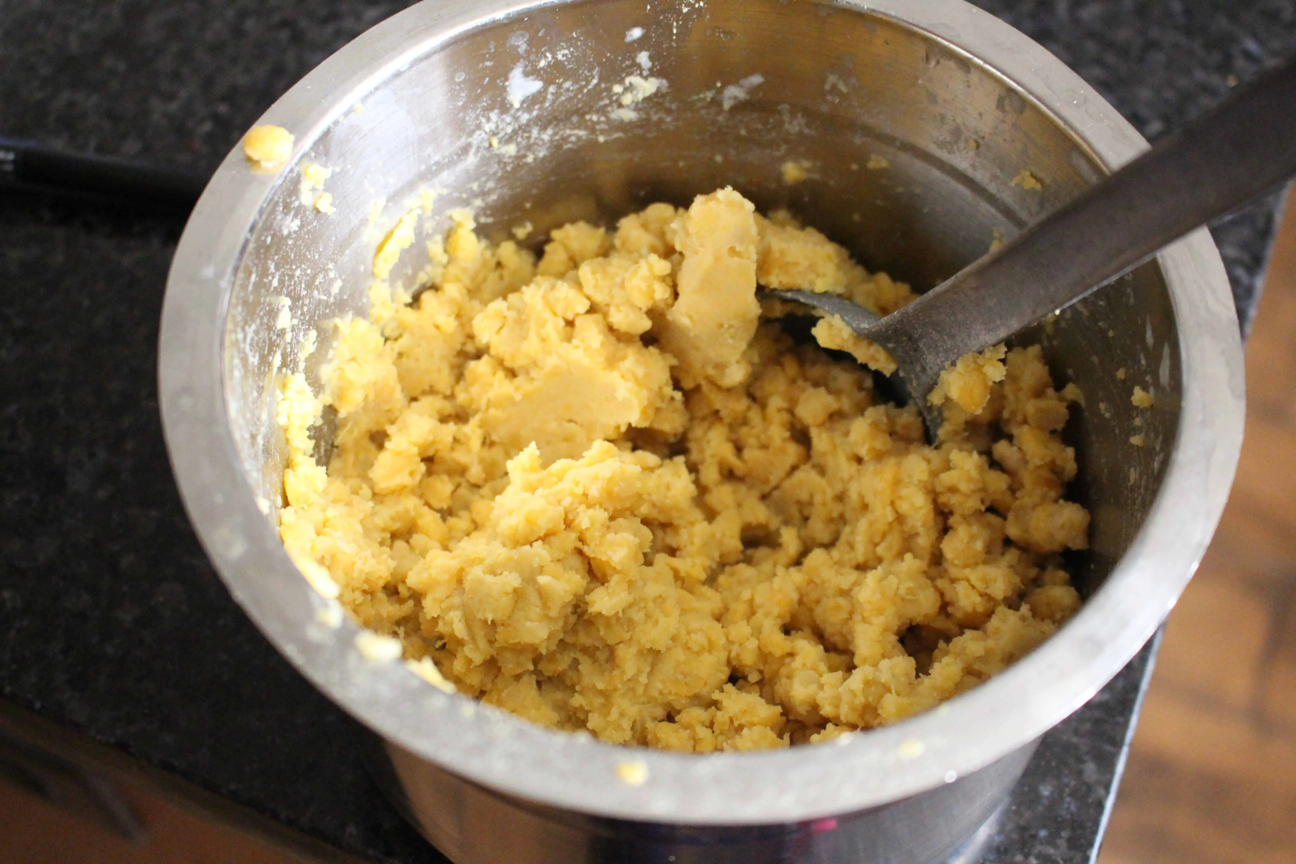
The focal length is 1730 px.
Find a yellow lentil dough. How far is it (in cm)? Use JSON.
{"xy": [675, 487], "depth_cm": 33.2}
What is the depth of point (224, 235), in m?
0.289
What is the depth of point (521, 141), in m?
0.342
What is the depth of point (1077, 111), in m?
0.303
